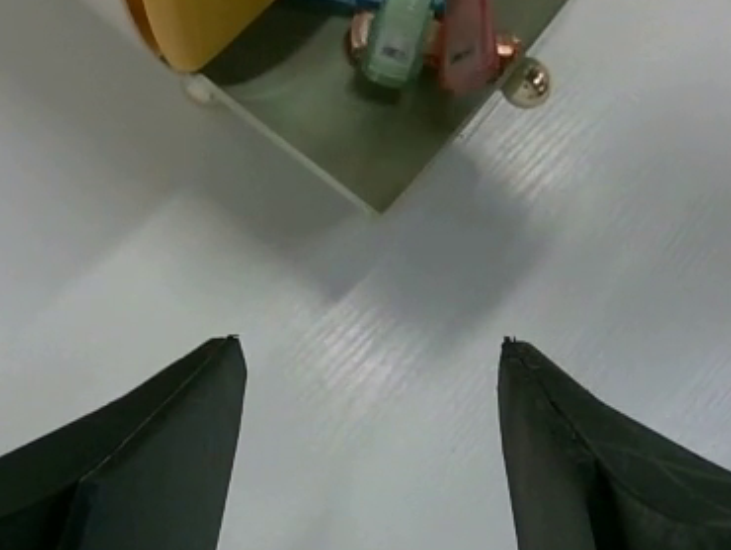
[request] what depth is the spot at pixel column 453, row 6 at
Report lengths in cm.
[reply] roughly 35 centimeters
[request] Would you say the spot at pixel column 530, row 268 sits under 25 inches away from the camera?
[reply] yes
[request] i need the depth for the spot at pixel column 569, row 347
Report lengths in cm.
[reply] roughly 38 centimeters
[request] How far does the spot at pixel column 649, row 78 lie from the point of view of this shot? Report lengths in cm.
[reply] roughly 42 centimeters
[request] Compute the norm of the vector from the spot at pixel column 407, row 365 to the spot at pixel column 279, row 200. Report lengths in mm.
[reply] roughly 101 millimeters
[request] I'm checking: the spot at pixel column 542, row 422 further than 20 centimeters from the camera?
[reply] no
